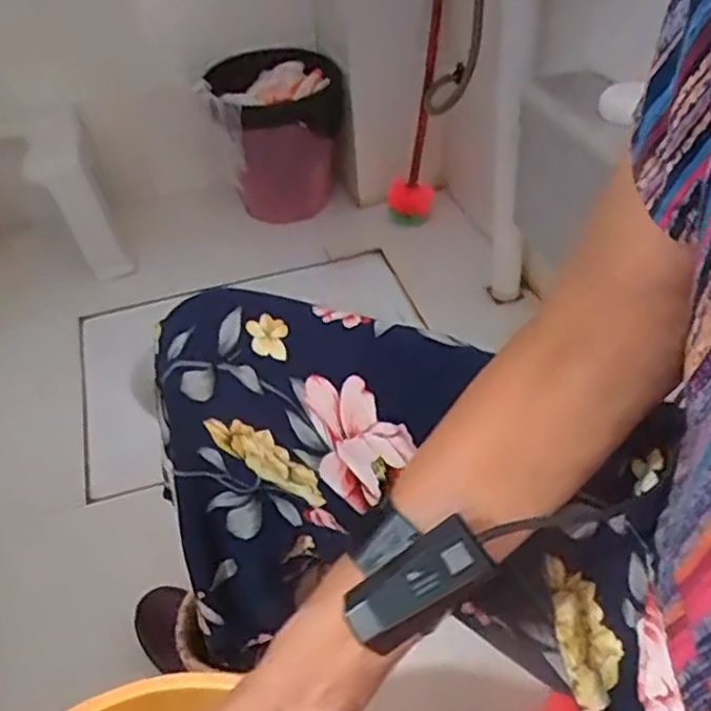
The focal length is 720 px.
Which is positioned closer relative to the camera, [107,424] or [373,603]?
[373,603]

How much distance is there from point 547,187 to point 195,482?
74.5cm

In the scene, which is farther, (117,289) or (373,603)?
(117,289)

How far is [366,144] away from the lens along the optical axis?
153.9 centimetres

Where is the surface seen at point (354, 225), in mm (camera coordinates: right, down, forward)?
(-1, -291, 1612)

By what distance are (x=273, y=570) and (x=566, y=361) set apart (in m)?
0.32

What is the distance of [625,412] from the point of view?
1.193 feet

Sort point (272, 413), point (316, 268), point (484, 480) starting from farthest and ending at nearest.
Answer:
point (316, 268), point (272, 413), point (484, 480)

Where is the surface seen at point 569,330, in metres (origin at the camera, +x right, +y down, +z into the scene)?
(0.104, -0.012, 0.351)

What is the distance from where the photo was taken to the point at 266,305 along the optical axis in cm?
48.4

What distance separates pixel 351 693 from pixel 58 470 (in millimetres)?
1340

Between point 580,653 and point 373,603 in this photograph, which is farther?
point 580,653

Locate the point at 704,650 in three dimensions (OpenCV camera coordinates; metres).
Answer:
(0.148, 0.125, 0.306)

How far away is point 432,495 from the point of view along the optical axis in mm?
365

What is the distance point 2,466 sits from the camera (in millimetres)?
1510

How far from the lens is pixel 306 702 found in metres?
0.36

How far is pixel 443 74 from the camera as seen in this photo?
132.9 centimetres

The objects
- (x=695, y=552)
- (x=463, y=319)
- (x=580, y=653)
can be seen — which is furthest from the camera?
(x=463, y=319)

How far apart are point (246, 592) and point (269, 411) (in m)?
0.19

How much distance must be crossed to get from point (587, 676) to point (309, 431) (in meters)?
0.21

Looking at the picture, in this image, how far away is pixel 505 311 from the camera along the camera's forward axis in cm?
125.9

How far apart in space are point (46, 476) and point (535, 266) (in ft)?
3.63

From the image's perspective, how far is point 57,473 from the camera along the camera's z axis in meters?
1.54
